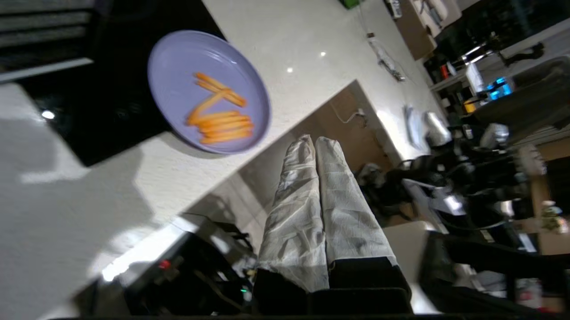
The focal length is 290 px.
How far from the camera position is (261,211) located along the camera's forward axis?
1459mm

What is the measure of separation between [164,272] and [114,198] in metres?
0.681

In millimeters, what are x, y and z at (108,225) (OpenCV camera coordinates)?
(-194, 67, 318)

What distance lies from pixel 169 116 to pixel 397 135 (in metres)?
0.699

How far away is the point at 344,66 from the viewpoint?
0.785m

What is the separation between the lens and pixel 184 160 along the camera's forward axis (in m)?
0.401

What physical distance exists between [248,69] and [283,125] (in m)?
0.130

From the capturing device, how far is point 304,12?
2.390 ft

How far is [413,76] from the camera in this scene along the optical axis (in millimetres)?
1130

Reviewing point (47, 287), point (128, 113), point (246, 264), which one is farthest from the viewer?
point (246, 264)

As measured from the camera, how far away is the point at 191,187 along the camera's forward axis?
0.396 meters

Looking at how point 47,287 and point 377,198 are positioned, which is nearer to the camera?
point 47,287

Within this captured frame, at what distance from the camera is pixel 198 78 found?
0.441 metres

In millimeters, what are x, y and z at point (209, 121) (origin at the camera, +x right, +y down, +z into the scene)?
(-109, -63, 423)

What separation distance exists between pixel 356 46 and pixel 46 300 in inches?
34.64

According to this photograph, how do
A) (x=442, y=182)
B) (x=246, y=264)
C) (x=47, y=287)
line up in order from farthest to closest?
(x=246, y=264) > (x=442, y=182) > (x=47, y=287)

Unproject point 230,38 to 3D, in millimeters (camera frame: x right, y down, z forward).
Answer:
(-100, -232, 531)

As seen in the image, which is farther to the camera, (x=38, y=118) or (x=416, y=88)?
(x=416, y=88)

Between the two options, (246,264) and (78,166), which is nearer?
(78,166)

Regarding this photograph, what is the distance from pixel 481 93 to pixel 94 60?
3014 millimetres

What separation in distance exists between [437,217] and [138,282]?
84.0 centimetres

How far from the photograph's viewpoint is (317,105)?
66.0cm

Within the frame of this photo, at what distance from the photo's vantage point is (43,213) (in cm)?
28.4
